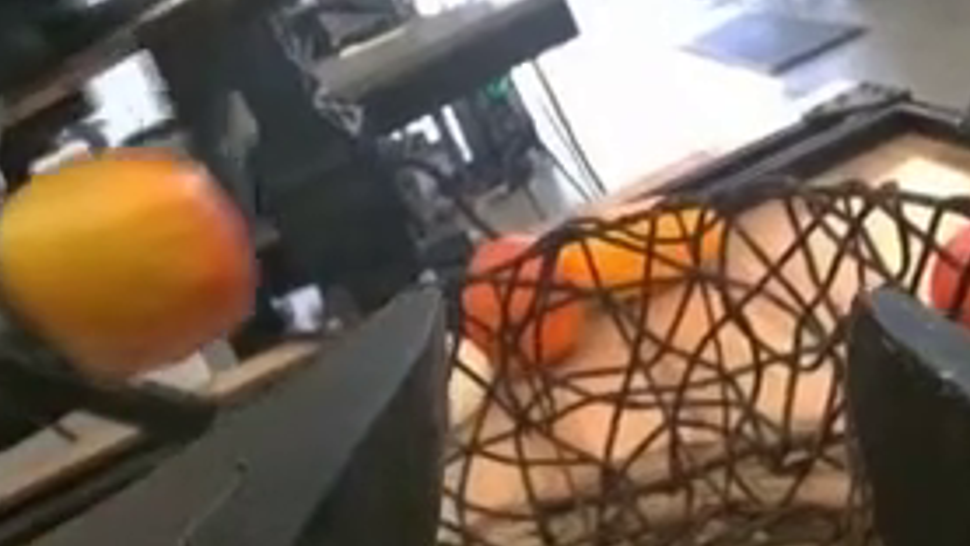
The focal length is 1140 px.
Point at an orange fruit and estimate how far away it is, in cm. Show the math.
Position in the image: (520, 306)
Edges: (476, 343), (553, 276)
Apparent span = √((553 − 476)² + (343 − 276)²) = 102 px
Real span ≈ 4.3 cm
Distance from the camera = focal length × real span / apparent span = 1140 × 4.3 / 102 = 48.1 cm
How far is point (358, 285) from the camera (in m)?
0.747
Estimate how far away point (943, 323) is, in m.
0.097
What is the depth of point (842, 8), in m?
5.019
